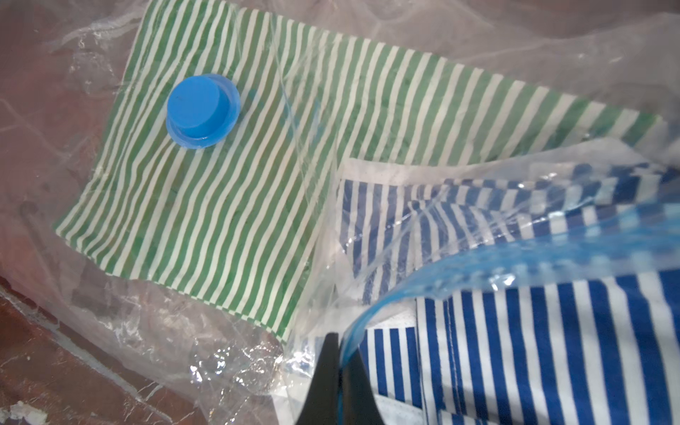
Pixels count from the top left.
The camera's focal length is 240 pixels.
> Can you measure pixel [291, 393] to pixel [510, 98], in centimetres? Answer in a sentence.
My estimate is 22.5 cm.
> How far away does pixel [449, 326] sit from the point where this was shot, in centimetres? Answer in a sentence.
It's 13.8 cm away.
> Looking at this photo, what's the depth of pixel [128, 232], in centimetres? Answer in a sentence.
Pixel [128, 232] sits about 17.1 cm away.
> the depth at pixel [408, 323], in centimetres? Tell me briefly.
About 14.6 cm.
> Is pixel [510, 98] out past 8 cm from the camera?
Yes.
